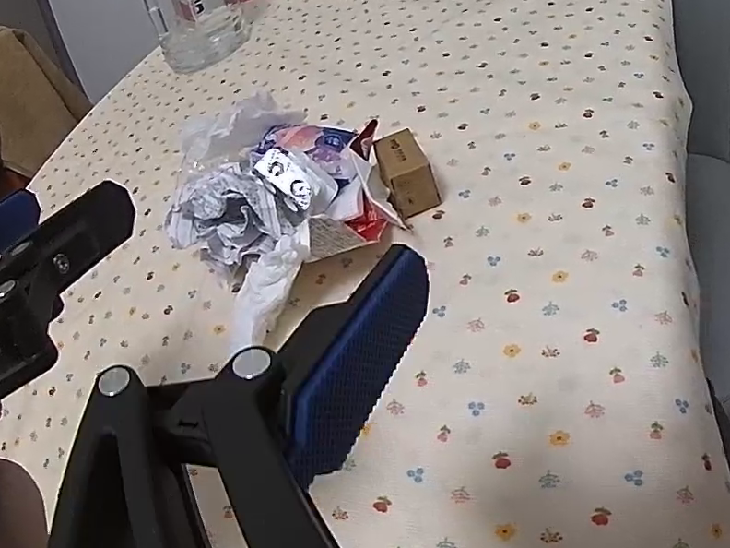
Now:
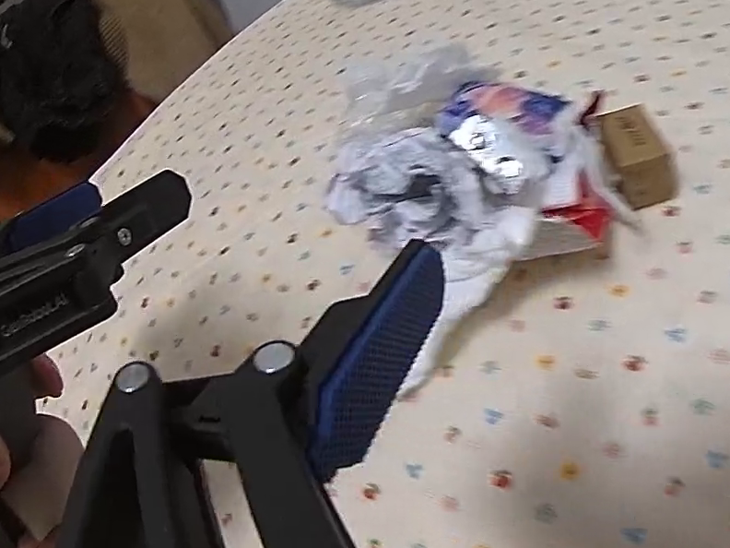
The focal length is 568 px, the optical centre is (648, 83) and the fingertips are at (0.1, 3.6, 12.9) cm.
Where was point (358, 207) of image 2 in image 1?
[190, 233]
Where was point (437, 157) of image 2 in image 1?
[243, 184]
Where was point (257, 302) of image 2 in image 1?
[127, 331]
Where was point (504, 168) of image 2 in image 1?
[296, 189]
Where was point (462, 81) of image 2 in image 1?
[270, 125]
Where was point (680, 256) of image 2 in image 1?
[444, 249]
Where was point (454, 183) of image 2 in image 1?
[257, 202]
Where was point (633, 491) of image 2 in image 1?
[417, 440]
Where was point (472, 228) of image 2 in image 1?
[274, 239]
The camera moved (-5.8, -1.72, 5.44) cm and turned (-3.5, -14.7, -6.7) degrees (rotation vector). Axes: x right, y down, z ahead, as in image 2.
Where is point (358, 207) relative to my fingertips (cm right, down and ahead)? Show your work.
Same point in image 1: (190, 233)
Lens distortion: too large to triangulate
Depth by eye ≈ 23.2 cm
Right of the camera ≈ -13.4 cm
Down from the camera ≈ 5.7 cm
From the fingertips = (right, down, depth) − fingertips = (-13.4, 5.7, 23.2) − (0.1, 3.6, 12.9) = (-13.5, 2.1, 10.3) cm
Between the fingers? no
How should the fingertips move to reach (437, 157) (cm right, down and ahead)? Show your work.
Same point in image 1: (243, 184)
Lens distortion: too large to triangulate
Depth by eye ≈ 23.9 cm
Right of the camera ≈ -9.4 cm
Down from the camera ≈ 3.3 cm
From the fingertips = (right, down, depth) − fingertips = (-9.4, 3.3, 23.9) − (0.1, 3.6, 12.9) = (-9.5, -0.3, 11.0) cm
Between the fingers? no
